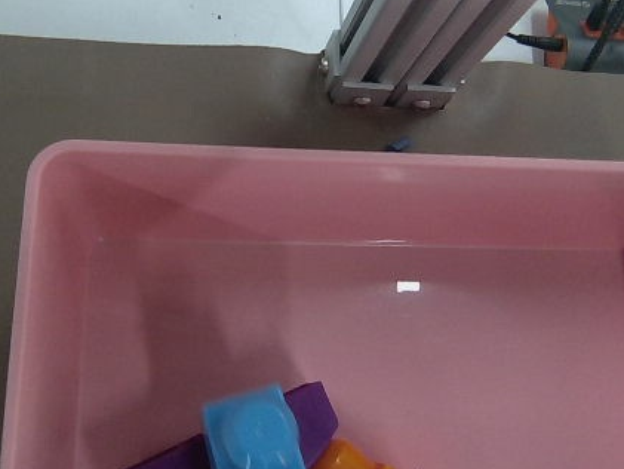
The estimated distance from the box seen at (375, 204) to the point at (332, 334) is 77 millimeters.
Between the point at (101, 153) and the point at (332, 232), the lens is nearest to the point at (101, 153).
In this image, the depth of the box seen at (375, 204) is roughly 289 millimeters.
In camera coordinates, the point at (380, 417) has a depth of 329 millimeters.
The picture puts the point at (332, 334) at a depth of 334 millimeters.
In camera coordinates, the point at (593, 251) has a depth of 375 millimeters.
